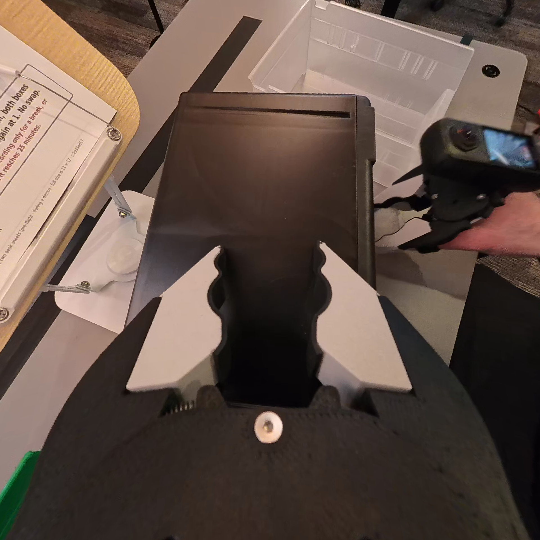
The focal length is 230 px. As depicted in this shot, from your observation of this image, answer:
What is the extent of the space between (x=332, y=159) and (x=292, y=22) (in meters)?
0.387

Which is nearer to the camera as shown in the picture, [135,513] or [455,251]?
[135,513]

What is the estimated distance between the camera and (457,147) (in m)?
0.178

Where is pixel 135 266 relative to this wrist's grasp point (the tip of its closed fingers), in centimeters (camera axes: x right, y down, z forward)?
(-21.8, 1.0, 21.5)

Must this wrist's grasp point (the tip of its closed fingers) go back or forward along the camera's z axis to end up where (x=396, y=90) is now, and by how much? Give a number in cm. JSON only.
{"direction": "forward", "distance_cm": 27.9}

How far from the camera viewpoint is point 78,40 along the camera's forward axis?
0.735 ft

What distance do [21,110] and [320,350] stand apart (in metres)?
0.313

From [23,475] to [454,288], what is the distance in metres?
0.582

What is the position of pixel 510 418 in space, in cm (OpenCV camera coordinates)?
(32.9, 20.3, 31.0)

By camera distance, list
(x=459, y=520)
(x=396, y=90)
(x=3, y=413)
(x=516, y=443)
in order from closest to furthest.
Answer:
(x=459, y=520) < (x=516, y=443) < (x=3, y=413) < (x=396, y=90)

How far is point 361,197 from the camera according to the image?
155mm

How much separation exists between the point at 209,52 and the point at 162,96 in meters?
0.151

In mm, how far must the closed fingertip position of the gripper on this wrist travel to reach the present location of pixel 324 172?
67

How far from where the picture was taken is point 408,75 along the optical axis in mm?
406

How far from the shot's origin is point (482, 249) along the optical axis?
25.7 centimetres

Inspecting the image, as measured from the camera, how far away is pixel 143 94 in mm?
473

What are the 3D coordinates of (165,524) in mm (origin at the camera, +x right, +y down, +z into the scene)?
(-17, 42, 37)

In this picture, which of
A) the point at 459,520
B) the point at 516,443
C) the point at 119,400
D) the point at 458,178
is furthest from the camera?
the point at 516,443

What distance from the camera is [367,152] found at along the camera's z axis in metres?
0.164

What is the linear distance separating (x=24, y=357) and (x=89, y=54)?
417 mm

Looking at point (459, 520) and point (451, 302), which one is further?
point (451, 302)

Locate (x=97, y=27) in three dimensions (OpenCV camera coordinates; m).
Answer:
(-1.154, -1.618, 1.513)

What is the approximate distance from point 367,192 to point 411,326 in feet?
0.355

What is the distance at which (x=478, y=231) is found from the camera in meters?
0.248

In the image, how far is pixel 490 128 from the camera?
0.614ft

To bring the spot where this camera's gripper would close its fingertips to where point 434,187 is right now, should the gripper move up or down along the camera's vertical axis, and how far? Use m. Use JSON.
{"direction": "up", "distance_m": 0.079}

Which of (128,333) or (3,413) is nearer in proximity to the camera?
(128,333)
